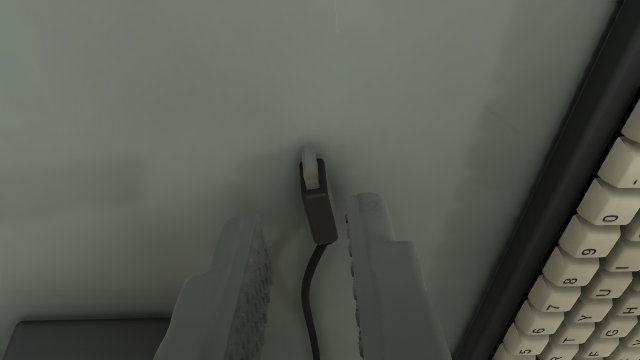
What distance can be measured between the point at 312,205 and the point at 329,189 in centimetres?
1.4

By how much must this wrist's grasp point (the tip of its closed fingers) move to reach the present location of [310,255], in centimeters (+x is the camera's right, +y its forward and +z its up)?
(-0.1, 9.1, -1.9)

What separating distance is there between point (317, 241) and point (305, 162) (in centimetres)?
3.5

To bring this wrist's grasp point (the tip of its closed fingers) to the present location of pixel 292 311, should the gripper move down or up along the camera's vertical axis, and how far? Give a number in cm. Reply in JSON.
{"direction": "down", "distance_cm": 5.3}

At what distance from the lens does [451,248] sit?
246mm

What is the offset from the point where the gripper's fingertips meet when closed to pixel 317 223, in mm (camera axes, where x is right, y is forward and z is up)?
(2, 45, -1)

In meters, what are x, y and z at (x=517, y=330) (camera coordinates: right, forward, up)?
(0.095, 0.253, -0.073)

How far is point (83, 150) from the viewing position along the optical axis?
192 millimetres

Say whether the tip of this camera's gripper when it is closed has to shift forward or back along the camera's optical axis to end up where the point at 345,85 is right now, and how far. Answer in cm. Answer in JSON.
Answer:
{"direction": "forward", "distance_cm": 2.9}

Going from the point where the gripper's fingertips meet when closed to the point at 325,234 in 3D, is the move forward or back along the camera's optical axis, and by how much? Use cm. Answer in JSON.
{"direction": "forward", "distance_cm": 5.0}

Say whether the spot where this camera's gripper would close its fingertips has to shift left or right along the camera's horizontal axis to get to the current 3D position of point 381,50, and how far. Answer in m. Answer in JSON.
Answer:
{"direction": "right", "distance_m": 0.024}

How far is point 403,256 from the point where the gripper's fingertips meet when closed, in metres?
0.04

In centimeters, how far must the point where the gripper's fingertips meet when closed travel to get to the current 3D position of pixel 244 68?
6.1

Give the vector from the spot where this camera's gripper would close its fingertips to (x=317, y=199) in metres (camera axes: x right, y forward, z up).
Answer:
(0.003, 0.036, 0.009)

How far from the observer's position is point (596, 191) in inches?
7.50

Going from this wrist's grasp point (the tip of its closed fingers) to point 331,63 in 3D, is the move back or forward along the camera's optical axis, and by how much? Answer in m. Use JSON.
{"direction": "forward", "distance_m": 0.023}

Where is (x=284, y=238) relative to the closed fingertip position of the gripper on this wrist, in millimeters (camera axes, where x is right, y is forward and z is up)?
(-12, 81, -10)

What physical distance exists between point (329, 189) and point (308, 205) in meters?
0.01

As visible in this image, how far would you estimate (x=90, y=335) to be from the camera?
25.5 cm

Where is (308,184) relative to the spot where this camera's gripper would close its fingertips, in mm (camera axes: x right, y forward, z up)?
(-1, 36, 14)
